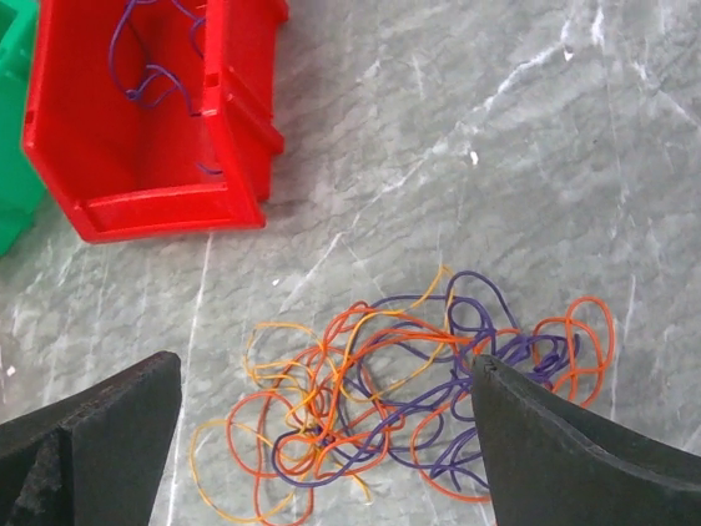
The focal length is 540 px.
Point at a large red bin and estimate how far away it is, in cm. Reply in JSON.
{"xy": [114, 150], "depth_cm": 33.6}
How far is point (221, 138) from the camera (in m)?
0.26
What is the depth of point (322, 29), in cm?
33.4
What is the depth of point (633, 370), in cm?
24.9
